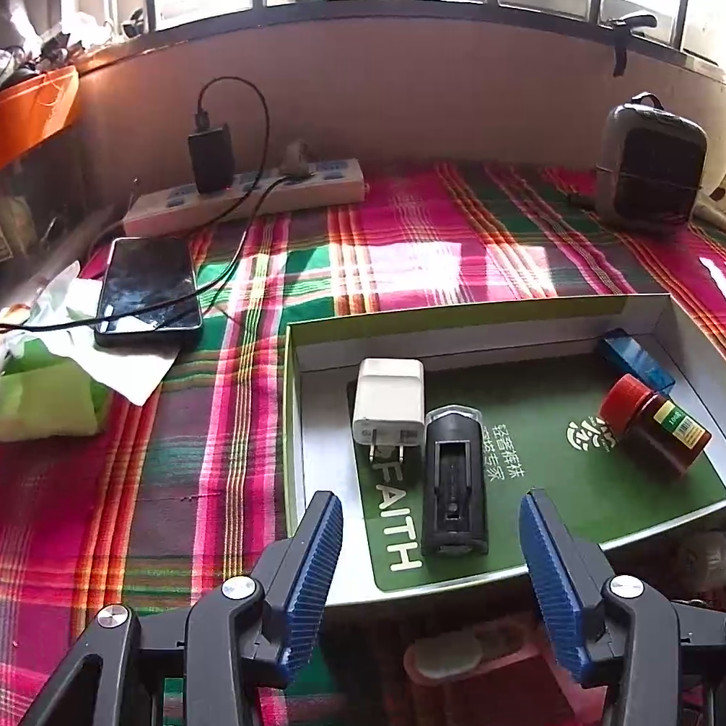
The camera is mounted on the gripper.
To back away from the phone, should the gripper move toward the right or left side of the image?
(a) right (b) left
(a) right

To move the view from the white plug adapter over to the phone, should the frame pan right or left?
(a) left (b) right
(a) left

If someone said the shallow box lid is to the right of the black battery charger in this photo, would they be wrong?
(a) no (b) yes
(a) no

Wiping the photo from its left edge toward its right edge, which gets reached sooner, the power strip or the shallow box lid?
(a) the power strip (b) the shallow box lid
(a) the power strip

To increase the gap between the white plug adapter and the power strip by moving only the white plug adapter, do I sweep it right or left in the image?
(a) right (b) left
(a) right

